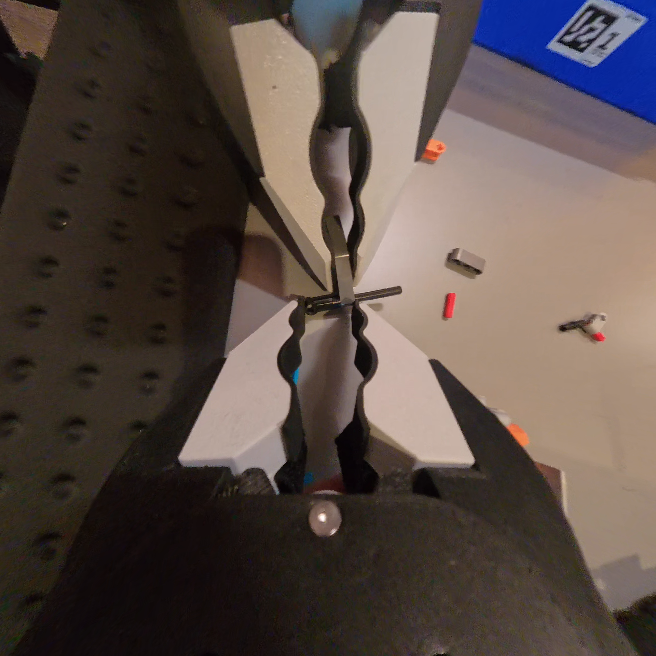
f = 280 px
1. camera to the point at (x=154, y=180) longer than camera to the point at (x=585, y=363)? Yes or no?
no
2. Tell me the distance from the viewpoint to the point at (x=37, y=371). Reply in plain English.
From where the picture was taken, the point at (x=37, y=371) is about 113 millimetres away.
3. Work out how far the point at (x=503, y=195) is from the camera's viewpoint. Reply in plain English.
In camera coordinates, the point at (x=503, y=195) has a depth of 193 millimetres.
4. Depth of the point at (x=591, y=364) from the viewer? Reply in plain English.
Measured from the camera, the point at (x=591, y=364) is 192 millimetres away.
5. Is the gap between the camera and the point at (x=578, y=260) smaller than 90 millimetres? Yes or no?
no
